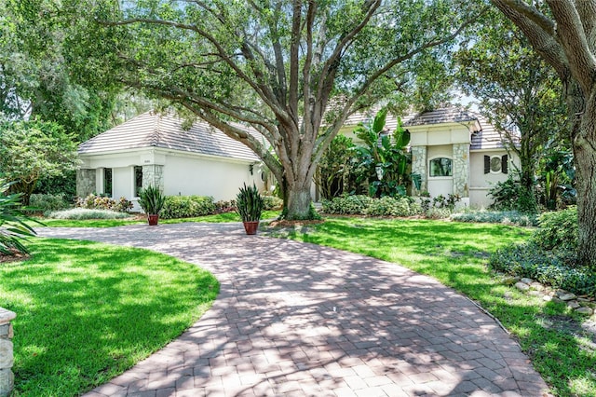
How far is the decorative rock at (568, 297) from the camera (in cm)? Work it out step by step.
Edges: (558, 298), (576, 296)
Physical size ≈ 23.4 cm
Apparent size = sqrt((576 - 558)^2 + (298 - 296)^2) = 18 px
Focal length ≈ 380 px
Distance from the camera = focal length * physical size / apparent size = 380 * 23.4 / 18 = 494.0 cm
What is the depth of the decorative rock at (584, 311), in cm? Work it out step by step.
Edges: (575, 309), (595, 313)
Physical size ≈ 25.1 cm
Apparent size = sqrt((595 - 575)^2 + (313 - 309)^2) = 20 px
Distance from the camera = focal length * physical size / apparent size = 380 * 25.1 / 20 = 476.9 cm
